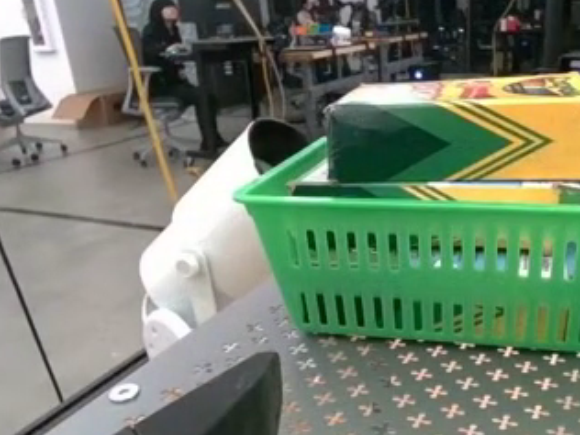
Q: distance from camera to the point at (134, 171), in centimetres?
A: 494 centimetres
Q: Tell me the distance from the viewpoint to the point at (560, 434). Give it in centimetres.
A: 15 centimetres
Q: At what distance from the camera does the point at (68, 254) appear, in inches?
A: 131 inches
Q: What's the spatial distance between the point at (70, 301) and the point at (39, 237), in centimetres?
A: 102 centimetres
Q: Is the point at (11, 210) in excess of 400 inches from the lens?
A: no
